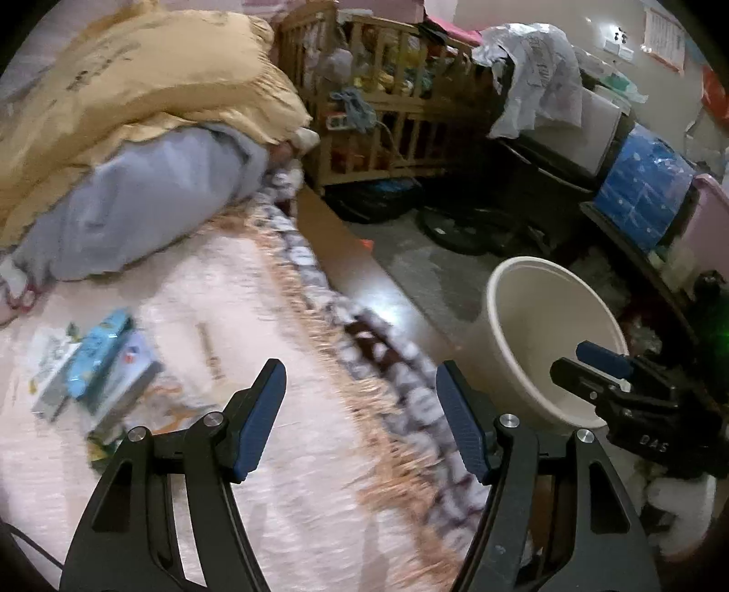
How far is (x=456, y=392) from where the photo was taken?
3.68 inches

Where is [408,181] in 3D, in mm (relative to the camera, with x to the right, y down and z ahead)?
(200, -489, 1097)

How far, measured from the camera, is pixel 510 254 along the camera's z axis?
1.14m

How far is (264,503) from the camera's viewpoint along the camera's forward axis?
144 mm

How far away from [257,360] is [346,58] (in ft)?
2.71

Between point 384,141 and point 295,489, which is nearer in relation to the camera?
point 295,489

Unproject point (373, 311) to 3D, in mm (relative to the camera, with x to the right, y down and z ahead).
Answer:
(12, 12, 252)

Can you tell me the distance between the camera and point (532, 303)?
41.9 centimetres

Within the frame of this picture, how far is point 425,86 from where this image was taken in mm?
787

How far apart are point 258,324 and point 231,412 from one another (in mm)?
173

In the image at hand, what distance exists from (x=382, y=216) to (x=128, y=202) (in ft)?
3.31

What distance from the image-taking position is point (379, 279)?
0.31m

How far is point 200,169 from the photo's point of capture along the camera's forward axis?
257mm

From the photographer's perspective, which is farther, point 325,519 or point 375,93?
point 375,93

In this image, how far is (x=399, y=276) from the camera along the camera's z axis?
3.203ft

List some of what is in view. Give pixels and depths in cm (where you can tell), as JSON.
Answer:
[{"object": "wooden crib", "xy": [387, 114], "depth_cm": 83.2}, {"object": "yellow quilt", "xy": [151, 78]}, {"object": "grey pillow", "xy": [151, 205], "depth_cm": 22.5}, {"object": "white bucket", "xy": [501, 292]}]

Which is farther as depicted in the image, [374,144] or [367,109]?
[374,144]

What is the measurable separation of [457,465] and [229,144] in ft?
1.29
